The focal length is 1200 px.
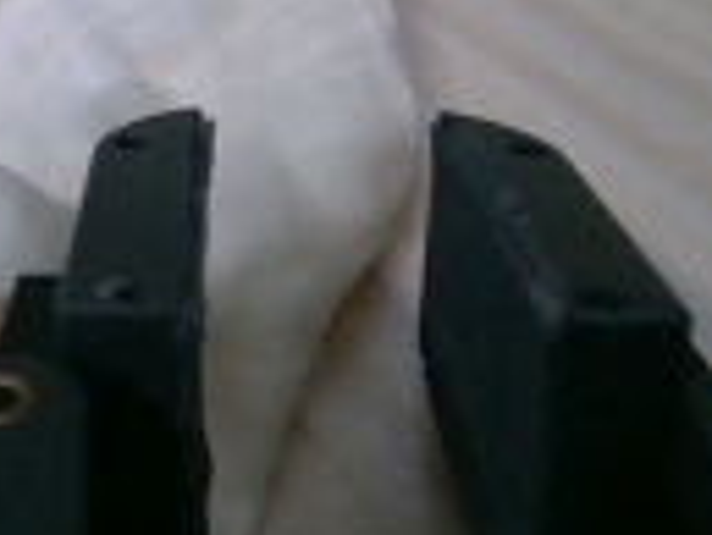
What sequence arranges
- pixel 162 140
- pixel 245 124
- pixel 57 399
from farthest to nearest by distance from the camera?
pixel 245 124 > pixel 162 140 > pixel 57 399

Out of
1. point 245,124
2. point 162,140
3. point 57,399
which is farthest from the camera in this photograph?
point 245,124

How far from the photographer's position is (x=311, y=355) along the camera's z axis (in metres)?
0.10

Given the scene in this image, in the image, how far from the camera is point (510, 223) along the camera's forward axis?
82 millimetres

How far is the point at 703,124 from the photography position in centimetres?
13.0

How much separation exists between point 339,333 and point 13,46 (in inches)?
2.00

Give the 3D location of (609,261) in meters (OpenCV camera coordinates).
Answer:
(0.016, -0.001, 0.078)

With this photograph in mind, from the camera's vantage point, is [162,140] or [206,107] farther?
[206,107]

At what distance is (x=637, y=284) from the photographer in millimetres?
76

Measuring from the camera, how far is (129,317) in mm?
72

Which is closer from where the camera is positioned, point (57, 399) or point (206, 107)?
point (57, 399)

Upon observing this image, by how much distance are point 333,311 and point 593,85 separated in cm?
4.6

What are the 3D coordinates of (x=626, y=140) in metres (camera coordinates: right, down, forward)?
(0.028, -0.014, 0.129)

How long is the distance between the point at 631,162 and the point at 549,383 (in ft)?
0.20

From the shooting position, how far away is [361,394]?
0.11 meters

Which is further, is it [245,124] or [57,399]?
[245,124]

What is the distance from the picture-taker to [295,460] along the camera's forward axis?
0.12 m

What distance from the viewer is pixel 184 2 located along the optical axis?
12.8 centimetres

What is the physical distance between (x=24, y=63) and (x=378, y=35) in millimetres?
40

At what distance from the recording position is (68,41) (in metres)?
0.12

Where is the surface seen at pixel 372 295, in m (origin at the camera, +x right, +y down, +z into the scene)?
(0.001, 0.002, 0.105)

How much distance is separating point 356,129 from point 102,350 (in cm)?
4.9

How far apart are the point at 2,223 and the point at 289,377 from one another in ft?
0.09
